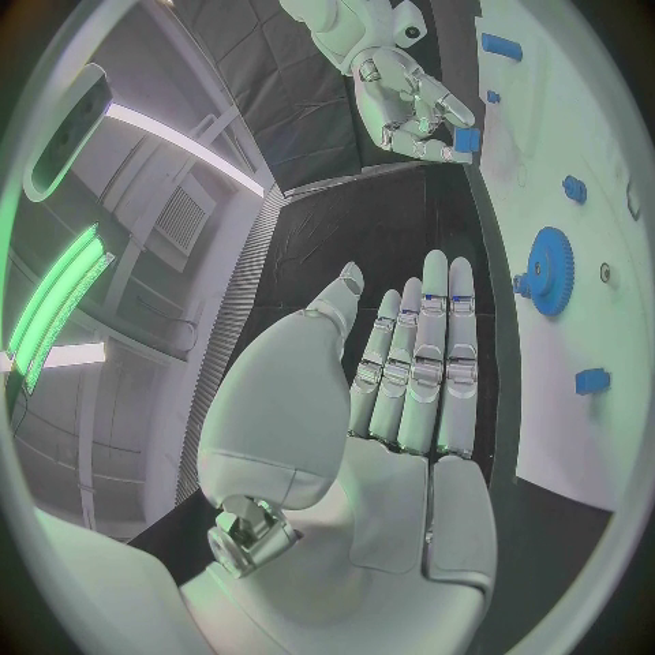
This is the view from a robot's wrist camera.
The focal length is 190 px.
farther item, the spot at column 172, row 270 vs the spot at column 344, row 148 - The spot at column 172, row 270.
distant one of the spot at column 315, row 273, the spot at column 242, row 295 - The spot at column 242, row 295.
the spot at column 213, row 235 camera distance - 1.51 metres.
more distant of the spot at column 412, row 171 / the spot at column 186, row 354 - The spot at column 186, row 354.
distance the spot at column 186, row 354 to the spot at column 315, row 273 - 1.19 metres.
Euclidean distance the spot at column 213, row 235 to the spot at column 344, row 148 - 1.39 metres.
